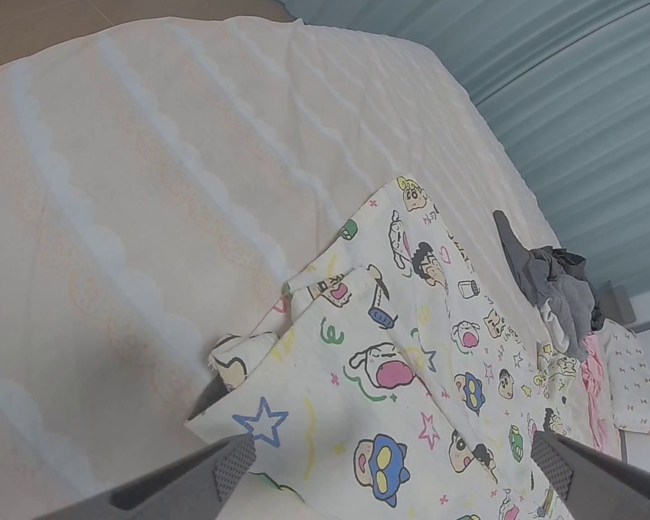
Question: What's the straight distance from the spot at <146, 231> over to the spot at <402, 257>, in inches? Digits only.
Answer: 7.7

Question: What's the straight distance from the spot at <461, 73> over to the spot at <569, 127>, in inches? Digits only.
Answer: 23.4

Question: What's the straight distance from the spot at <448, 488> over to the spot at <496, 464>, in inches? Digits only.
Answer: 4.5

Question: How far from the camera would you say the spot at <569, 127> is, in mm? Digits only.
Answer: 1030

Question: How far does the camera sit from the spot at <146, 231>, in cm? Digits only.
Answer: 15.0

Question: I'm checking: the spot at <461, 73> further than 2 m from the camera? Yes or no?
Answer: No

